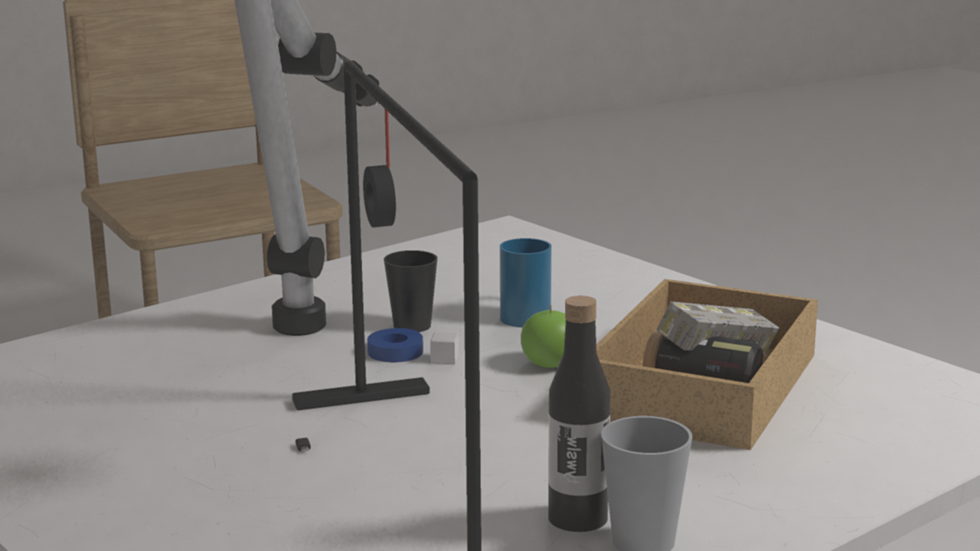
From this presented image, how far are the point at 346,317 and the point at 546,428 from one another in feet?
1.444

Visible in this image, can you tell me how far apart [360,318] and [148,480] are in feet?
1.028

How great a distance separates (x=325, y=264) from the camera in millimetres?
2301

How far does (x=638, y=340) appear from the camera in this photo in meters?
1.906

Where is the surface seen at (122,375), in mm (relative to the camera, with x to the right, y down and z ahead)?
(-453, 123, 1903)

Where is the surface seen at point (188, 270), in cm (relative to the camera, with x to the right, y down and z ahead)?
(-80.8, -1.3, 414.6)

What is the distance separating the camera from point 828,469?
1645mm

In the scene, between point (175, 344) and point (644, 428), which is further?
point (175, 344)

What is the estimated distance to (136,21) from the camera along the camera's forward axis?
10.450 feet

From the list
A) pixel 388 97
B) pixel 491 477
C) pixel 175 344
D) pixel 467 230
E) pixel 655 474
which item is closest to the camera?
pixel 467 230

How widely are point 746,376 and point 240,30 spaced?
72.0 centimetres

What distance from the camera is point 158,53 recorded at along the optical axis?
3.226 meters

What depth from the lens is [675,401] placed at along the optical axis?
171.0 cm

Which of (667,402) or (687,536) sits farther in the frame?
(667,402)

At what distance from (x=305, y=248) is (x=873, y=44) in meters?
4.890

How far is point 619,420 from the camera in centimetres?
149.4

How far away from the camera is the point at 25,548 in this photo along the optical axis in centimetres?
149.6
